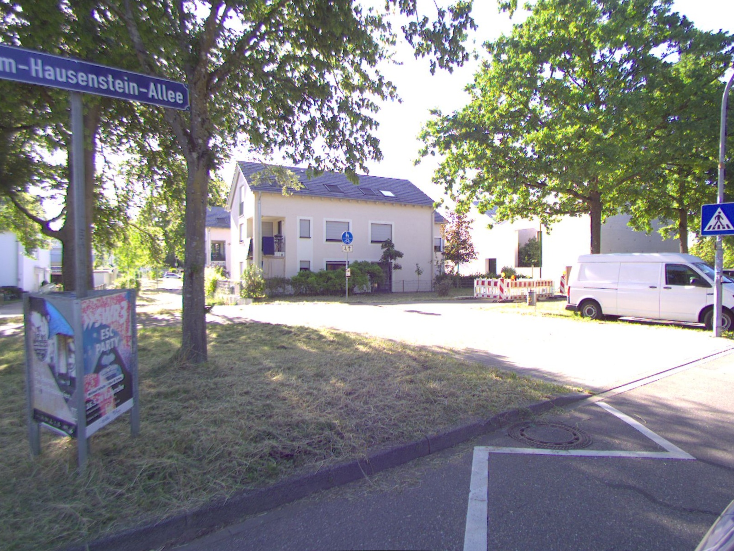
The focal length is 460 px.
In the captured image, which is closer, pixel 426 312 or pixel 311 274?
pixel 426 312

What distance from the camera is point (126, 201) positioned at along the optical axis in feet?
64.1

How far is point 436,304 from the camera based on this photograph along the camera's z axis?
19.3 meters

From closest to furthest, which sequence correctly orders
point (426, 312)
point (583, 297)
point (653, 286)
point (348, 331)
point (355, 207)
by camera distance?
point (348, 331) < point (653, 286) < point (583, 297) < point (426, 312) < point (355, 207)

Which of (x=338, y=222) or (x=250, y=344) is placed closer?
(x=250, y=344)

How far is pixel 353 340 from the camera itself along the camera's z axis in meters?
9.06

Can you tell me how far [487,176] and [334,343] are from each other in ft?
46.7

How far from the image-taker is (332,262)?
3413 cm

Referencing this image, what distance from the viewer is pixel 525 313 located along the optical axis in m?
15.3

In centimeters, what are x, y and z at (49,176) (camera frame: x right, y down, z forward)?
(-1094, -331, 1616)

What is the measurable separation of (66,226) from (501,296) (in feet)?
59.8

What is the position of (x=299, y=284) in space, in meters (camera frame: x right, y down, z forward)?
(-4.39, 0.59, 30.05)

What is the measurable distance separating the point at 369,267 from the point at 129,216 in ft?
50.4

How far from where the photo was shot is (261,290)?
29.2 meters

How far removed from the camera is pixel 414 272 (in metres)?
36.8

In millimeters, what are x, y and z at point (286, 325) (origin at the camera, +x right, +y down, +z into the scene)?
(-1966, 1173, 11271)

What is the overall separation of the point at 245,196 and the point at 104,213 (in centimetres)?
1571

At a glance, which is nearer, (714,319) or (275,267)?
(714,319)

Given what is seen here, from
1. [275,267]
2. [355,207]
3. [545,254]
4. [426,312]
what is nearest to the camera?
[426,312]

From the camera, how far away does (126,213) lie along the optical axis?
1964 cm

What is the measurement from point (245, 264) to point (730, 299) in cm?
2942

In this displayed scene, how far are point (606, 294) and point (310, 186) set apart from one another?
2392cm

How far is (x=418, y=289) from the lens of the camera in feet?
113
